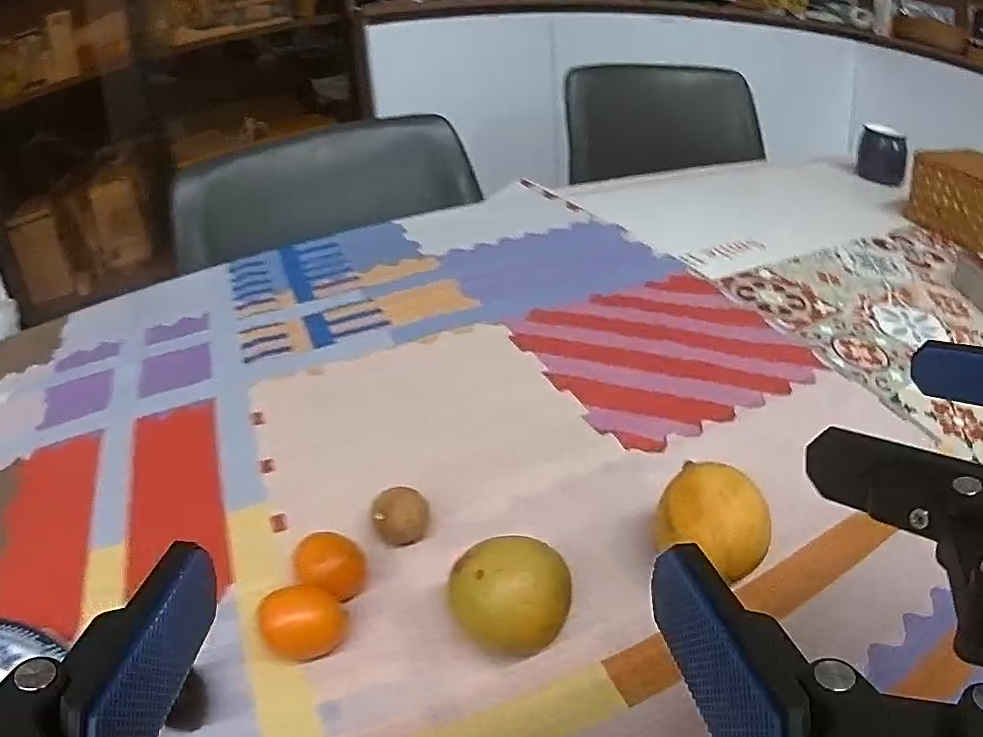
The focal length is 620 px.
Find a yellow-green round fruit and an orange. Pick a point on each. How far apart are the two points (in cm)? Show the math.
Yellow-green round fruit: pixel (510, 590), depth ≈ 21.9 cm
Orange: pixel (299, 618), depth ≈ 23.5 cm
Offset in the image plane ≈ 8.6 cm
Depth offset = 23.5 - 21.9 = 1.6 cm
Total distance = √(offset in the image plane² + depth offset²) = √(8.6² + 1.6²) = 8.7 cm
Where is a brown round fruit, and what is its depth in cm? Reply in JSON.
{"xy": [399, 514], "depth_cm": 28.7}
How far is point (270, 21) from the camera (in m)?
1.102
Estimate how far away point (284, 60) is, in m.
1.164
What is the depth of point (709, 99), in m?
0.896
